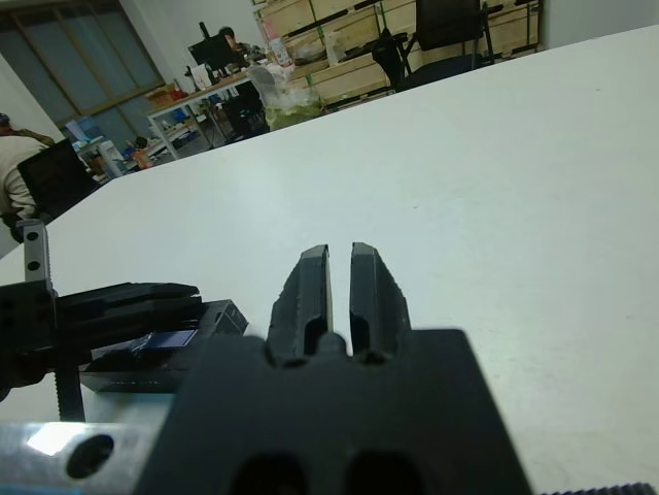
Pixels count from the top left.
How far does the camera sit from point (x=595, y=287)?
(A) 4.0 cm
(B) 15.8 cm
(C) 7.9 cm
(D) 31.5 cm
B
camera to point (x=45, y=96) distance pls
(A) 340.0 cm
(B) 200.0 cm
A
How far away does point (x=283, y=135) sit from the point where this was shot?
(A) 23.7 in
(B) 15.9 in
A
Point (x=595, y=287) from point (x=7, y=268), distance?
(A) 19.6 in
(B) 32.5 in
B
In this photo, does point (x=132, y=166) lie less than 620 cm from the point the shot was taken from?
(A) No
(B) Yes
B
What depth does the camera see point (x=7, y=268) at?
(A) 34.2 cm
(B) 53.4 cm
B
